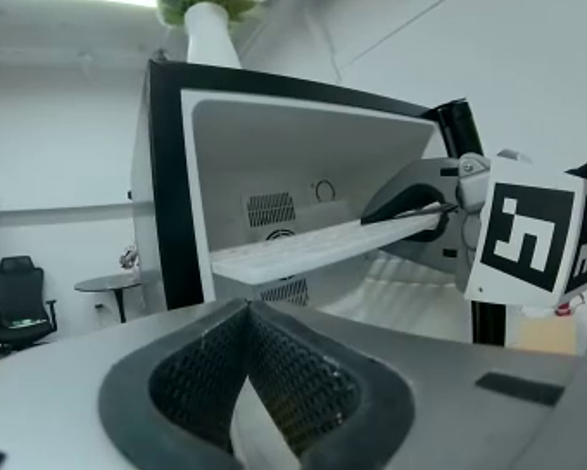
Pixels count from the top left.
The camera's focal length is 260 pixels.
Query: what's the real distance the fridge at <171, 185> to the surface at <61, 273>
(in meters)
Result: approx 2.890 m
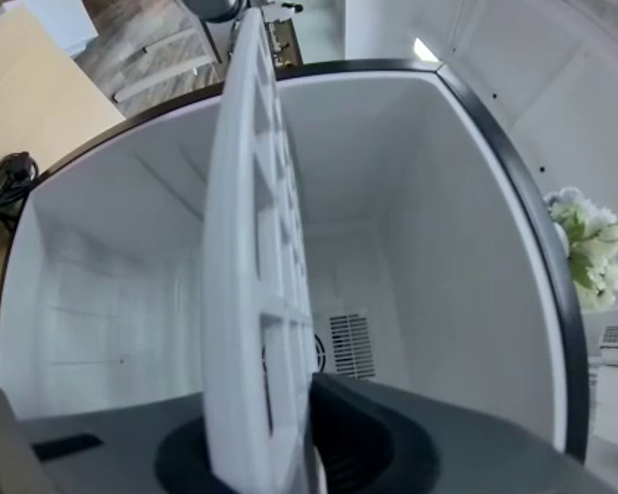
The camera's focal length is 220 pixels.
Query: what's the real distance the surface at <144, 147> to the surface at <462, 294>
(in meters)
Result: approx 0.260 m
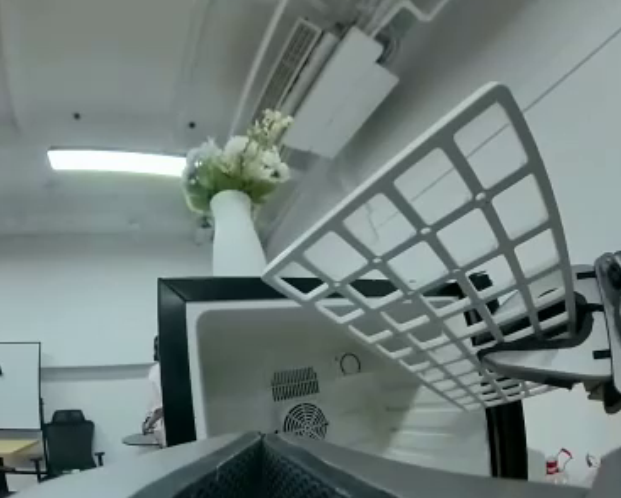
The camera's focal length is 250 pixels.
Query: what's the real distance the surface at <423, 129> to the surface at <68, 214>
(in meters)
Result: approx 3.425 m
